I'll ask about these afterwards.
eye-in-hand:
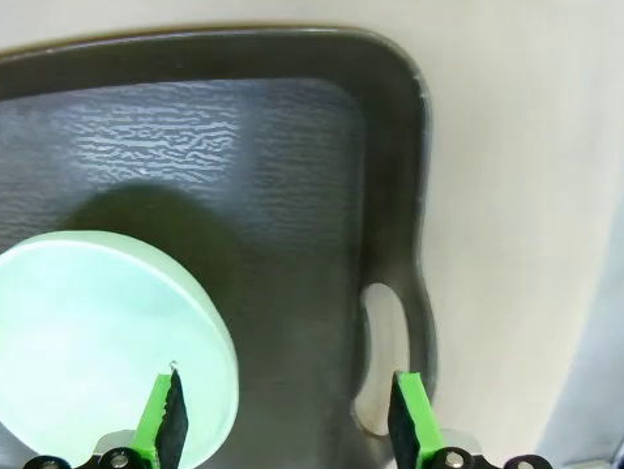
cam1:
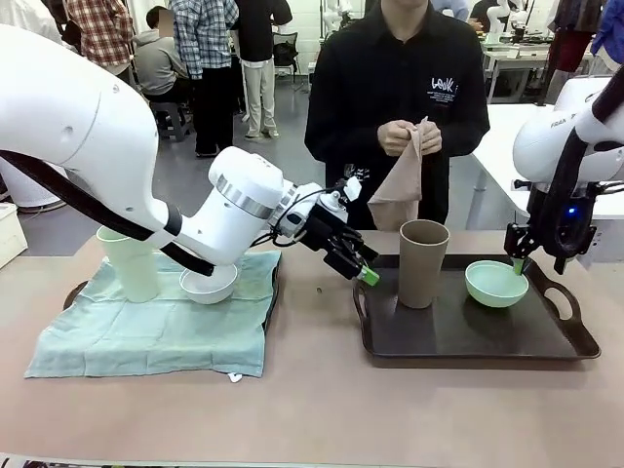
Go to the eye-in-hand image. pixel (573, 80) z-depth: 184 mm
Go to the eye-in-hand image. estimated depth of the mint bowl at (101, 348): 177 mm
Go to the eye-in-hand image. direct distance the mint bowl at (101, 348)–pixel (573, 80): 235 mm
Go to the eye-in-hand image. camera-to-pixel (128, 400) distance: 178 mm
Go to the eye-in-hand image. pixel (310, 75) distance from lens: 174 mm
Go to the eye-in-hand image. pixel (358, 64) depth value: 164 mm
